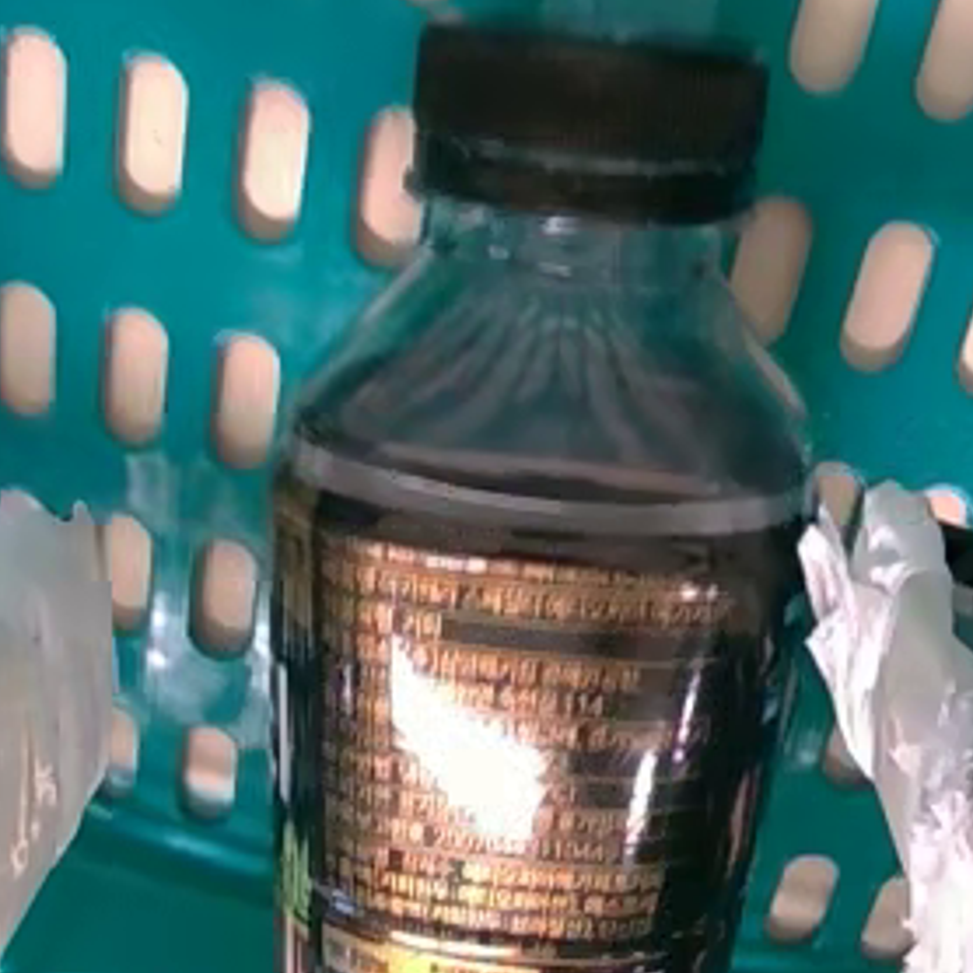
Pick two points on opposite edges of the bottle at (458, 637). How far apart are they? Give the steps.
True size ≈ 6.1 cm
Endpoints: (273, 626), (790, 657)
Size in the image = √((790 − 273)² + (657 − 626)²) = 518 px
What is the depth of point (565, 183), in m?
0.15
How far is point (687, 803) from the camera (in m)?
0.16
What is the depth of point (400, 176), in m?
0.20
